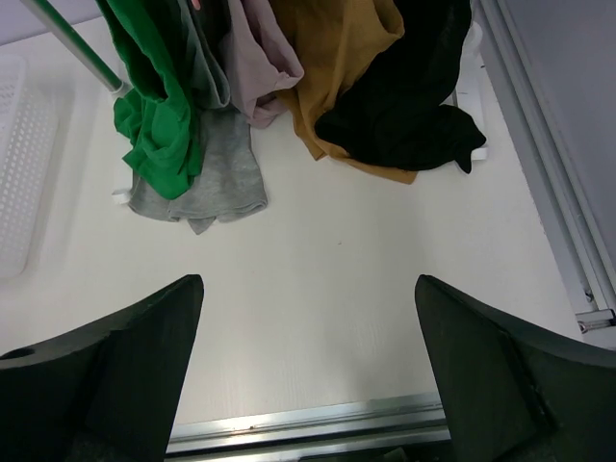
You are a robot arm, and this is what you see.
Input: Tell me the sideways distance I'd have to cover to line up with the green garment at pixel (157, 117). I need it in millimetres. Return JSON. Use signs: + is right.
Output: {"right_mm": -203}
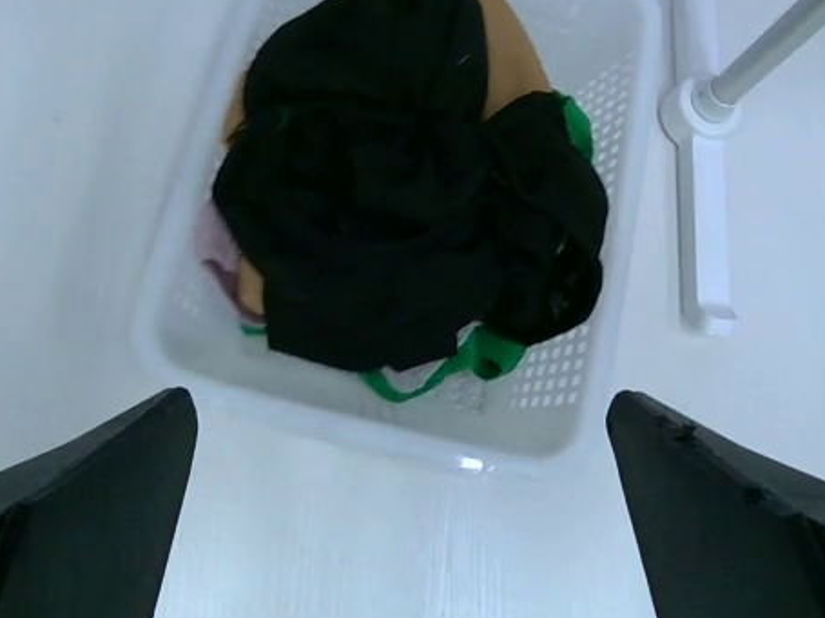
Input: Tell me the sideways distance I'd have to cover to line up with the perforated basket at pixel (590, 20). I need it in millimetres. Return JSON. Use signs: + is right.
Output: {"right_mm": 120}
